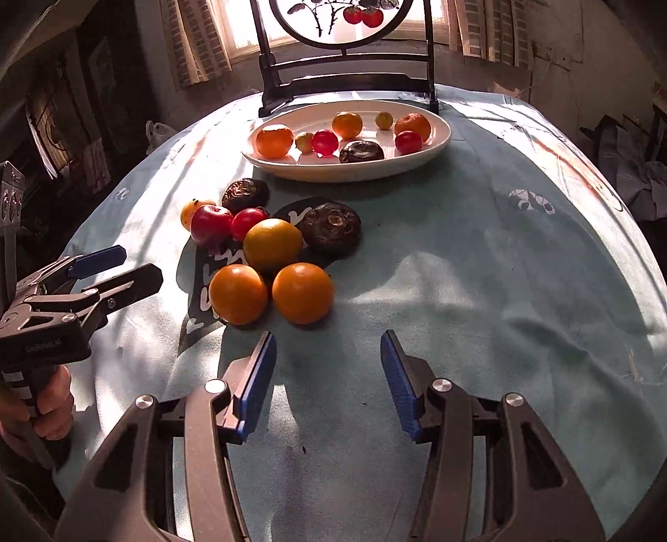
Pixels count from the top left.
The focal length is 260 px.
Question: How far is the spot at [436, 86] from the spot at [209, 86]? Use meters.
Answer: Roughly 1.181 m.

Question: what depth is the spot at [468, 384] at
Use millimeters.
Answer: Roughly 112 mm.

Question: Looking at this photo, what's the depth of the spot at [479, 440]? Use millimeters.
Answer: Roughly 92 mm.

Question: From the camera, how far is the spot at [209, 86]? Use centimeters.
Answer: Roughly 100.0 cm.

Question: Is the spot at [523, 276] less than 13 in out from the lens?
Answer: Yes.

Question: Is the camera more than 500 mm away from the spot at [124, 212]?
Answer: No.

